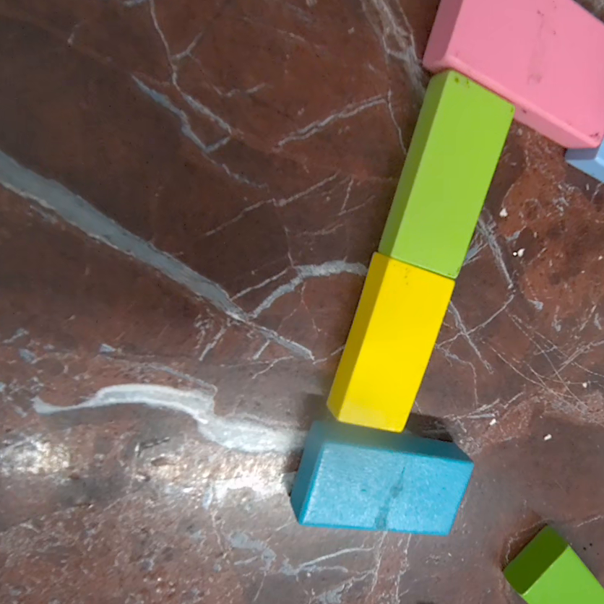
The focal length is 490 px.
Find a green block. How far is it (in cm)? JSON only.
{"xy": [463, 118], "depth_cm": 13.8}
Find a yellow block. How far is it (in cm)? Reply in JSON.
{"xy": [405, 295], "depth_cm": 14.8}
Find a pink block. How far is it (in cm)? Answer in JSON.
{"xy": [516, 37], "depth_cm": 13.5}
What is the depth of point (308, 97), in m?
0.134
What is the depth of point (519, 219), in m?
0.170
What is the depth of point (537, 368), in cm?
19.2
